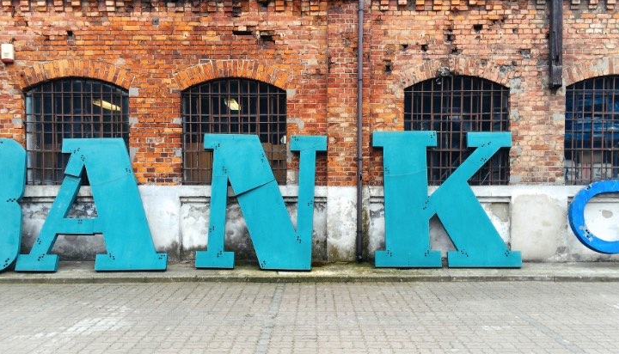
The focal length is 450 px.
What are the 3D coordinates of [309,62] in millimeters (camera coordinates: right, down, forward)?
(6, -2026, 7986)

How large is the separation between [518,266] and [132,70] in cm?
747

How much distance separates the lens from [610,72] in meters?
8.03

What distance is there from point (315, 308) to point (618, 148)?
6427 millimetres

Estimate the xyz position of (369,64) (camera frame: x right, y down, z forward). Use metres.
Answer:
(1.05, -1.99, 7.97)

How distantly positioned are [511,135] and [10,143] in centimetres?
864

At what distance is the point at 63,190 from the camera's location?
24.6 feet

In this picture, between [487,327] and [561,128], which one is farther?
[561,128]

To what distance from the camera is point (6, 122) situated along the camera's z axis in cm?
780

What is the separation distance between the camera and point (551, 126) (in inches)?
318

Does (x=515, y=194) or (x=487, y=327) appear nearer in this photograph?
(x=487, y=327)

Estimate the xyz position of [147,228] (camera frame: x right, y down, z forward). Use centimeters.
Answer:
(-273, 87, 755)

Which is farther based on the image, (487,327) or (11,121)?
(11,121)

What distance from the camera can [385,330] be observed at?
5.01 m

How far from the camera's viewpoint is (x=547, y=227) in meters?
8.09

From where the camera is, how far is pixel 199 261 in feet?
24.7

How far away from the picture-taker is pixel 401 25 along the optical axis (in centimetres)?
806

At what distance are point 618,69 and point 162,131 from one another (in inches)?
317

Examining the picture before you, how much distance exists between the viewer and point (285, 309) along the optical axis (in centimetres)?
577

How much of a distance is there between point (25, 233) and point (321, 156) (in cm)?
538

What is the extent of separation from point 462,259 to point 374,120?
284 cm
